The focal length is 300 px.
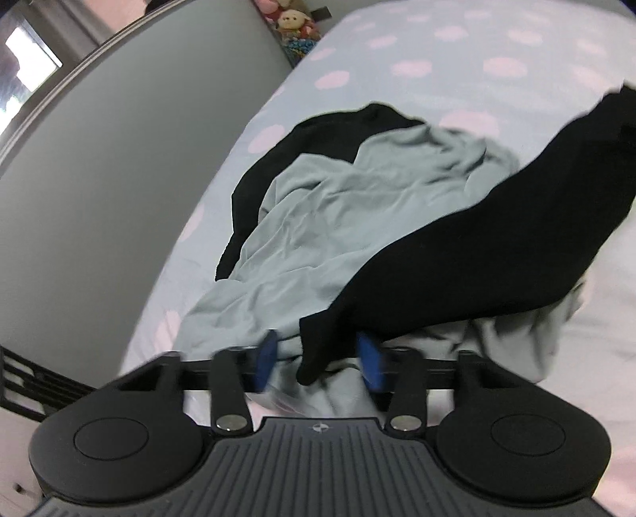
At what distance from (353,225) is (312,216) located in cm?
3.2

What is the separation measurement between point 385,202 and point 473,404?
0.167 m

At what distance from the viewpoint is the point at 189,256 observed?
352mm

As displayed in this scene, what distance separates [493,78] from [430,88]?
0.295ft

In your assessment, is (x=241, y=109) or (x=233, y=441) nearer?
(x=233, y=441)

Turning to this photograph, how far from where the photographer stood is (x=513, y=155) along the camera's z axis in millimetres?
199

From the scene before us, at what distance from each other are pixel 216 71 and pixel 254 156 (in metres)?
1.225

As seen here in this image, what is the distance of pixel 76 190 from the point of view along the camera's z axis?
2.739ft

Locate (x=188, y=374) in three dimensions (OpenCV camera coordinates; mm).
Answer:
(-44, 35, 86)

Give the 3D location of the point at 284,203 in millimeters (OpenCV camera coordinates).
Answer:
(-31, -52, 239)

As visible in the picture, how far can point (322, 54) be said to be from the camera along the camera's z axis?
20.34 inches

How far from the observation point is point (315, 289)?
0.187m

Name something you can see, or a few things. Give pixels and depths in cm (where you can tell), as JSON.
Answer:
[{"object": "black sleeve", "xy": [477, 255]}, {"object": "black garment", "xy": [318, 131], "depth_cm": 28.8}]

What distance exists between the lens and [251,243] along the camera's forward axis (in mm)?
243

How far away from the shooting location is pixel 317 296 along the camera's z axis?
18.5 cm

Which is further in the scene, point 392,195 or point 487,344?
point 392,195

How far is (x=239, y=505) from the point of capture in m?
0.037

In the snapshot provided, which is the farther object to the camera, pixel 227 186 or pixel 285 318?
pixel 227 186
